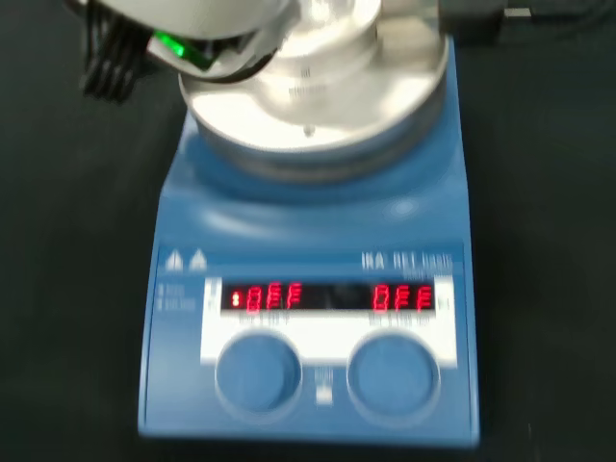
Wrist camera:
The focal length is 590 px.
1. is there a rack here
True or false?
false
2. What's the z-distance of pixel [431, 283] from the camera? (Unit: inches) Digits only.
11.2
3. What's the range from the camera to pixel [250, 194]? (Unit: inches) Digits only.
12.6
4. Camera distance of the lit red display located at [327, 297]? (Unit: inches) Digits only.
11.3
